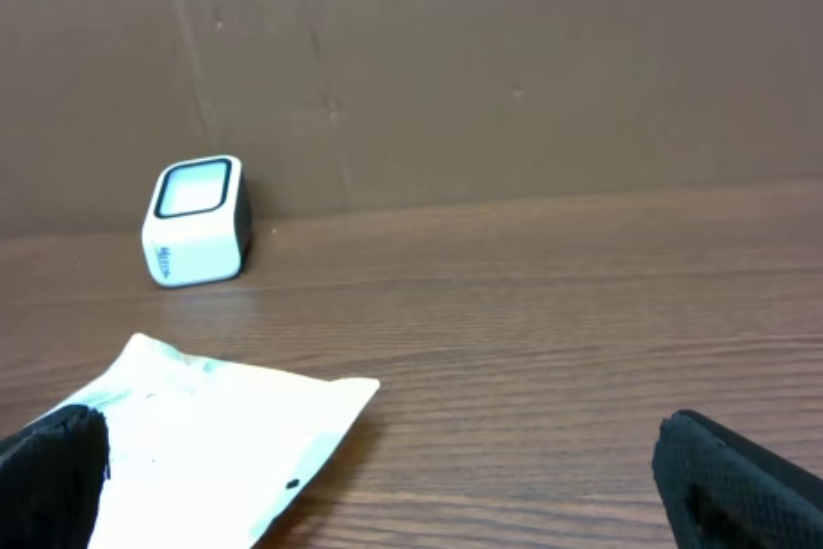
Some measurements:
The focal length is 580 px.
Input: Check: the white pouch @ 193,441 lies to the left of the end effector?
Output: Yes
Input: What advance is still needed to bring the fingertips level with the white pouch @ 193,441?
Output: Approximately 17.4 centimetres
